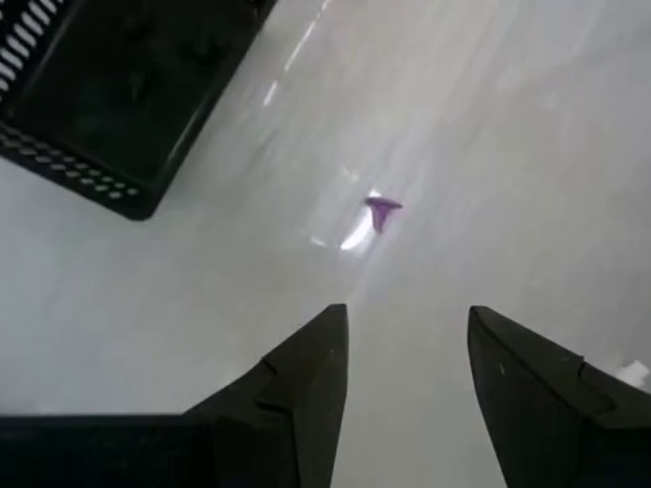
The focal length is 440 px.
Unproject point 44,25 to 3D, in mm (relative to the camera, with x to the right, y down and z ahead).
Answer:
(-146, -115, 245)

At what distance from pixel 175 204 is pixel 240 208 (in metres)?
0.04

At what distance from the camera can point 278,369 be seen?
7.2 centimetres

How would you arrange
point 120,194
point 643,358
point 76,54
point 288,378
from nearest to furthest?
point 288,378
point 120,194
point 76,54
point 643,358

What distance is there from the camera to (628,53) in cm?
31.5

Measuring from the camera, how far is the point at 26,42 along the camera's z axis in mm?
241

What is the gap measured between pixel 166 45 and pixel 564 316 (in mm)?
323

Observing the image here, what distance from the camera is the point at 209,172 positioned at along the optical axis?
0.894ft

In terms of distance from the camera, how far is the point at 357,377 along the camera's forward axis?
0.29 meters

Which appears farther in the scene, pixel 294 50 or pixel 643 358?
pixel 643 358

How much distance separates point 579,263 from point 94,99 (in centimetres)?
33.8

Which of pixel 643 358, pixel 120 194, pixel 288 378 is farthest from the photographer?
pixel 643 358

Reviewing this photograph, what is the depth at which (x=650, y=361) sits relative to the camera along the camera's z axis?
0.33 metres

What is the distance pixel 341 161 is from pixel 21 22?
0.18m

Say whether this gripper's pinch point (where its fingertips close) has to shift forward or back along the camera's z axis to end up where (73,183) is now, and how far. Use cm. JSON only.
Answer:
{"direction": "forward", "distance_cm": 10.4}

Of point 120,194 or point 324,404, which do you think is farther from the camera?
point 120,194

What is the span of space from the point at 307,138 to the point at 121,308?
15.0 cm

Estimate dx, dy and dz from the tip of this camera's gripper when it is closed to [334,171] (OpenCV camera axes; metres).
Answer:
(-0.015, -0.067, 0.176)

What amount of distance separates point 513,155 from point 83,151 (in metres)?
0.27

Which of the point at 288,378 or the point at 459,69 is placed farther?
the point at 459,69

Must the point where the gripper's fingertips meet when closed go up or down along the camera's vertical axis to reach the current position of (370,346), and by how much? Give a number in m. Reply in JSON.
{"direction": "down", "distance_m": 0.048}

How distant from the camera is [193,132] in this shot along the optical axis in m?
0.22

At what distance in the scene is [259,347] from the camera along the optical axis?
0.28 m

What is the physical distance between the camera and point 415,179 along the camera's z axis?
292 millimetres

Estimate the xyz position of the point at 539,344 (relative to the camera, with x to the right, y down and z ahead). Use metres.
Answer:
(0.040, 0.019, 0.078)

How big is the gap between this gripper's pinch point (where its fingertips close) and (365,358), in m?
0.19

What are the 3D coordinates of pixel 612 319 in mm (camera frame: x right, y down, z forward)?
(223, 59, 319)
